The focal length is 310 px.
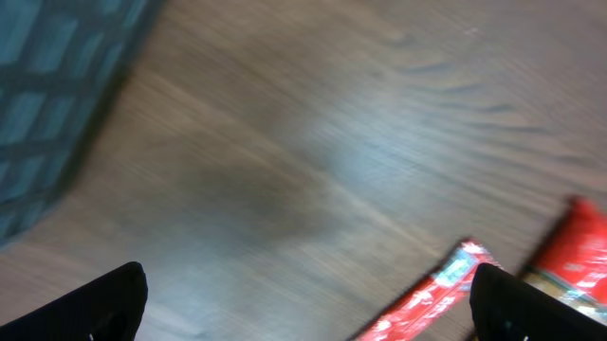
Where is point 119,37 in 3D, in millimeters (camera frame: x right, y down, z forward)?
(-109, -80, 181)

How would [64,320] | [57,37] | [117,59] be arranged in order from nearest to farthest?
[64,320] < [57,37] < [117,59]

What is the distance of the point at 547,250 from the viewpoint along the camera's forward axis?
244mm

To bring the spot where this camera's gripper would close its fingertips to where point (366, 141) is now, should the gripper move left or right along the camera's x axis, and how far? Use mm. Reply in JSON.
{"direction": "right", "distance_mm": 49}

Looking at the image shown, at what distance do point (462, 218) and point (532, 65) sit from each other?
0.13m

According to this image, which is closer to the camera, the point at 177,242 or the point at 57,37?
the point at 57,37

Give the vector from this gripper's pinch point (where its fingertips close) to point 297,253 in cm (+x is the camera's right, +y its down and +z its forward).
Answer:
(-0.5, 3.2, 15.1)

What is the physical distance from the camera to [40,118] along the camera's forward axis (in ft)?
0.49

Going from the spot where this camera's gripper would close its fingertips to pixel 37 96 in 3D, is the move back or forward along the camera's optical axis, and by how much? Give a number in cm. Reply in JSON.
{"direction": "forward", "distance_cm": 4.6}

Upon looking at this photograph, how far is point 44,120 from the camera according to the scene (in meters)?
0.15

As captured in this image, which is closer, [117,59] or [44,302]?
[117,59]

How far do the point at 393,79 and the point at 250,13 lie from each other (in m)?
0.12

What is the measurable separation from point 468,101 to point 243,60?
0.17 meters

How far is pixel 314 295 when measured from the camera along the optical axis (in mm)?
251

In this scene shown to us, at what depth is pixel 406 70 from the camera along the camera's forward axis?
232 mm

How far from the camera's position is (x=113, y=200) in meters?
0.24

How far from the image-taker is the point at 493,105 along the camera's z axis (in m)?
0.24

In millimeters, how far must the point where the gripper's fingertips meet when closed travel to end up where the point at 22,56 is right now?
141

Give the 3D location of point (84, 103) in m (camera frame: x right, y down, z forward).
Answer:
(-0.131, -0.040, 0.181)

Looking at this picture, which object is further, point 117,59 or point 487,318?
point 117,59

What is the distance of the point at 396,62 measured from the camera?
23.1 cm

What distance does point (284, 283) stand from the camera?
9.81 inches

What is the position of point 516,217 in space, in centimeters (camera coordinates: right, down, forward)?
(17.3, 3.7, 24.9)

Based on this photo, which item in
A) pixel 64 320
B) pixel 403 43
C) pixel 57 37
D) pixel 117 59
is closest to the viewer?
pixel 64 320

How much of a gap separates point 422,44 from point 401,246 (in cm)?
15.8

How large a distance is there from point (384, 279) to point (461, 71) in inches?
6.89

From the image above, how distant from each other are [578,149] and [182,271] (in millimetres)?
331
